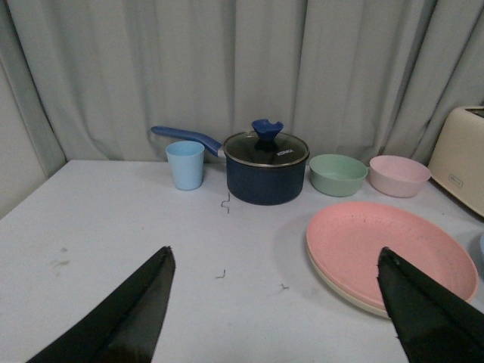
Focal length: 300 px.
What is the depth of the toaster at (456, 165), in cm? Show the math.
Actual span ≈ 17.9 cm
Endpoints: (456, 109), (456, 197)
Span in the image = 197 - 109 = 88 px
Depth = focal length × actual span / span in the image = 300 × 17.9 / 88 = 61.0 cm
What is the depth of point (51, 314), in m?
0.37
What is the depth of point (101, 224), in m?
0.52
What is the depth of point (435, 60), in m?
0.57
